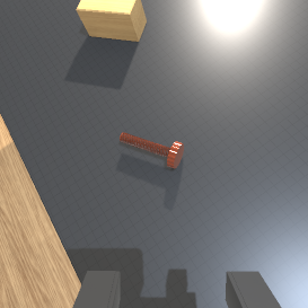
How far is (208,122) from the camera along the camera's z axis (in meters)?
0.37

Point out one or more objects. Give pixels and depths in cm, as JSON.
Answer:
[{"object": "block", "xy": [112, 15], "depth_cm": 40.4}, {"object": "bolt", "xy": [170, 154], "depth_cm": 33.7}]

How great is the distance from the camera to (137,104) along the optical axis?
15.79 inches

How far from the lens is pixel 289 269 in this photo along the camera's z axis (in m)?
0.30

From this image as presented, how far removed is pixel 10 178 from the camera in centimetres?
123.3

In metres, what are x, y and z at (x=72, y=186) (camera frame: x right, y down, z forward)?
(-0.094, 0.037, 0.375)

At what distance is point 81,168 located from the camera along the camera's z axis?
0.38 m

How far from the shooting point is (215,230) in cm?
32.6

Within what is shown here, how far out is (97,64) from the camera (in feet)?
1.44

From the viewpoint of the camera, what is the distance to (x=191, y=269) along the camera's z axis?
0.32 metres
